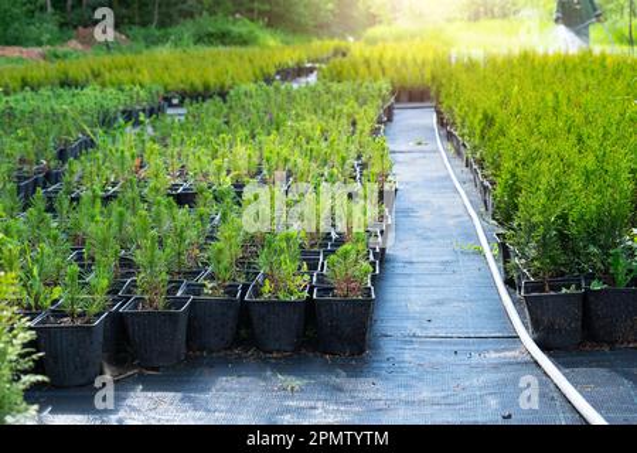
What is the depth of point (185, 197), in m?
7.750
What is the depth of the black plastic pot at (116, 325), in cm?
474.6
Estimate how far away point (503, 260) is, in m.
5.891
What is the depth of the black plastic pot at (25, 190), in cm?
843.8
